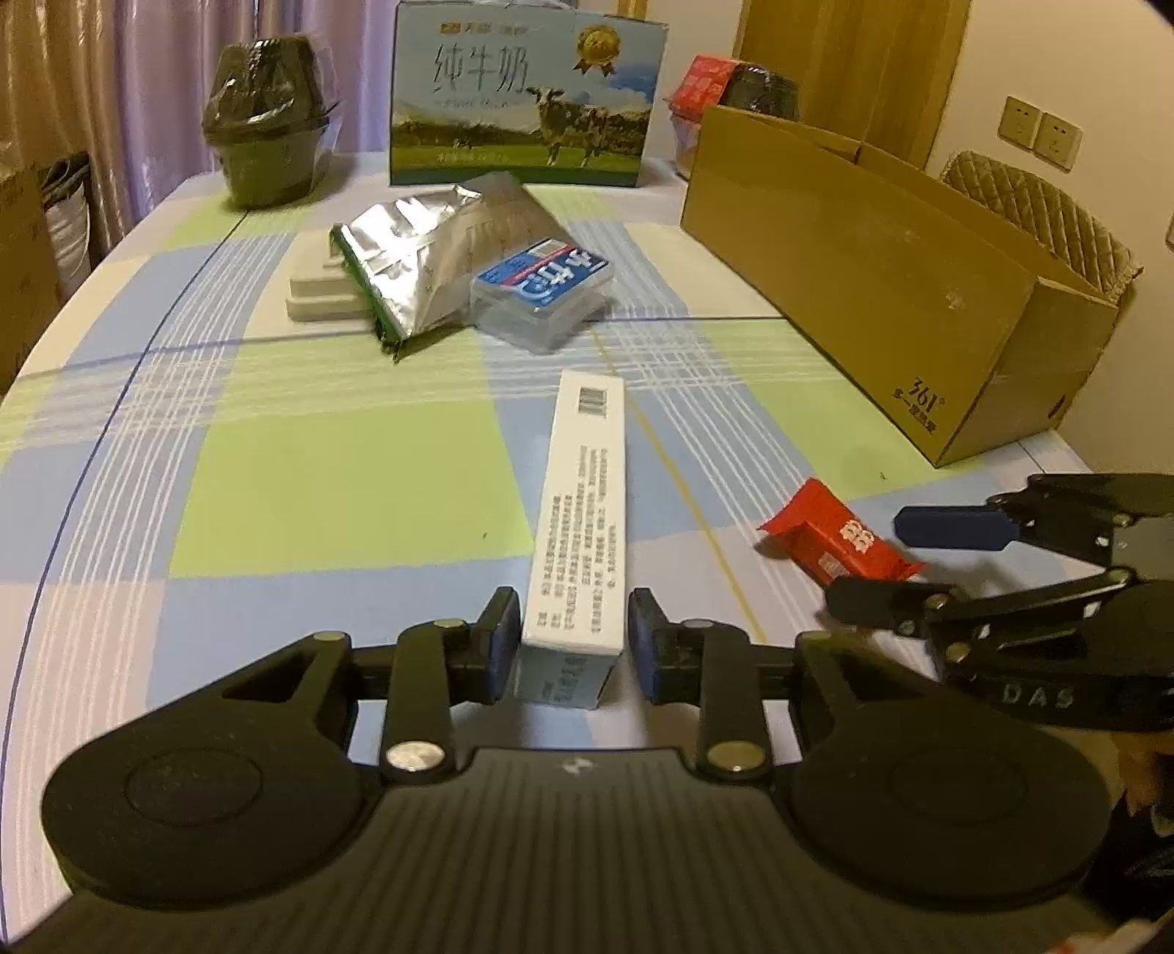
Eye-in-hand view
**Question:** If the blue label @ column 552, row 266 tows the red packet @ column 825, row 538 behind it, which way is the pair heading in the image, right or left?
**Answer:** Left

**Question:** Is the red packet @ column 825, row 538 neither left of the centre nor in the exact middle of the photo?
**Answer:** Yes

